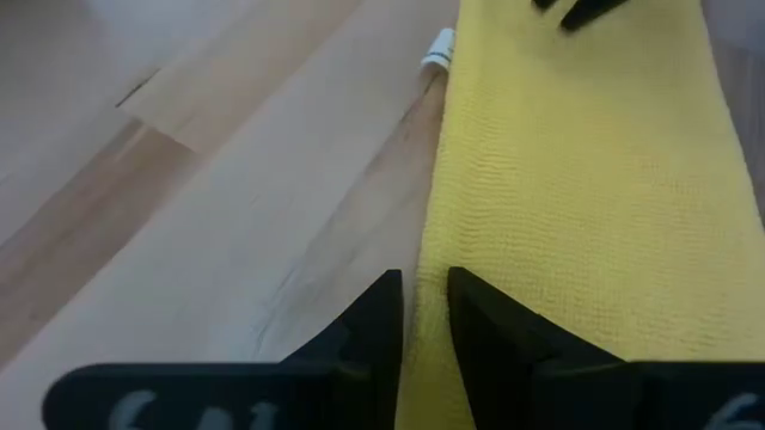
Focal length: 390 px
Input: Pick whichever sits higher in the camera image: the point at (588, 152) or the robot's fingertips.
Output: the point at (588, 152)
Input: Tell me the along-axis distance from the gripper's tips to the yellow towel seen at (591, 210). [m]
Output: 0.017 metres
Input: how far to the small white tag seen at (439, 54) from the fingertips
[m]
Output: 0.082 metres
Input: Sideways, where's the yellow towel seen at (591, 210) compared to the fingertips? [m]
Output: right by 0.054 metres
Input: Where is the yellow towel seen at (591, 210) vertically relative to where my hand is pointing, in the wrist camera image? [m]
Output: up by 0.017 metres
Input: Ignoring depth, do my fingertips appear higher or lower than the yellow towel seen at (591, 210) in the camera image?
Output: lower
